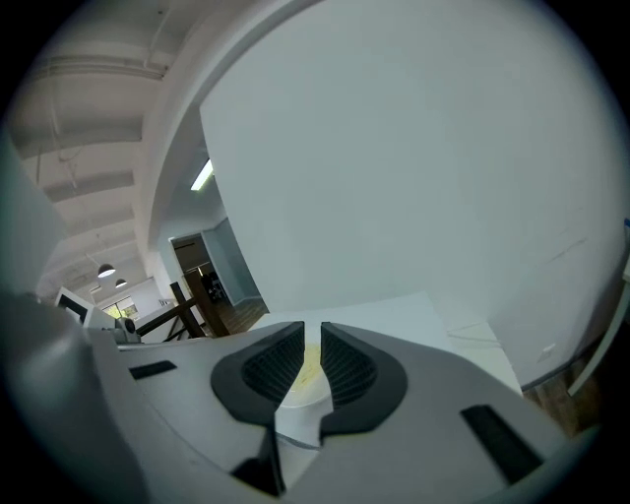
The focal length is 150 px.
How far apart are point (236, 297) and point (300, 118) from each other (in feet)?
15.608

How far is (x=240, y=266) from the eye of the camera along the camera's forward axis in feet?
12.691

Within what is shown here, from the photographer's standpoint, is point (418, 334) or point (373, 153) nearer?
point (418, 334)

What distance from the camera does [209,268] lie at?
376.7cm

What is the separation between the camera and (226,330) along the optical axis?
4.783ft

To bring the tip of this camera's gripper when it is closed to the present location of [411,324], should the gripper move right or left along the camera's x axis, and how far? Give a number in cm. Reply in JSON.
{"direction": "right", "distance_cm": 17.7}

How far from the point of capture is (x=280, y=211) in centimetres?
48.1

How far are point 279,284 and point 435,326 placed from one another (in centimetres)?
53.2

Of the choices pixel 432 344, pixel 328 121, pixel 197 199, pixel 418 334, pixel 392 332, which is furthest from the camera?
pixel 197 199

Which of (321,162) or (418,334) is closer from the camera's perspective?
(418,334)

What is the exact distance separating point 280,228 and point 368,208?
297 mm

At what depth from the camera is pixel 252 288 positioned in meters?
3.976

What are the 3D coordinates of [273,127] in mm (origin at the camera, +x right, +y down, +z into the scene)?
(-131, -405, 395)

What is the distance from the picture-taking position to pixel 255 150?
44.9cm

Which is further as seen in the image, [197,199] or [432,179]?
[197,199]

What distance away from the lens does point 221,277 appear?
3881 millimetres

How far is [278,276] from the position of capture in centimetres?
58.0

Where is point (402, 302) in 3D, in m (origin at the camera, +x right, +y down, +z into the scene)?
(0.190, 0.111, 0.281)

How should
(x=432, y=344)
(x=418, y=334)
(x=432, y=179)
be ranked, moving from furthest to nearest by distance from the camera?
(x=432, y=179)
(x=418, y=334)
(x=432, y=344)

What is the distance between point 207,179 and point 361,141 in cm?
335.4

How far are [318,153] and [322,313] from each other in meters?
0.436

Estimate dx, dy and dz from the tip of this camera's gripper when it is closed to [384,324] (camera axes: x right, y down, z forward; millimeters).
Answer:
(139, 83, 136)

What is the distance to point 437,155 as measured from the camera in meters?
0.249

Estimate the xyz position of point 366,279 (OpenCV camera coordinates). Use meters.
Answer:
(0.159, 0.084, 0.422)

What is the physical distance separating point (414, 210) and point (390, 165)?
0.123 meters

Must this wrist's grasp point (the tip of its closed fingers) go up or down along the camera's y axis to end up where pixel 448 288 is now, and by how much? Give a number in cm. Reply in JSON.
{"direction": "down", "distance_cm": 5.3}

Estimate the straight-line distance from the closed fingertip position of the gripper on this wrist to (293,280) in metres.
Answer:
0.450
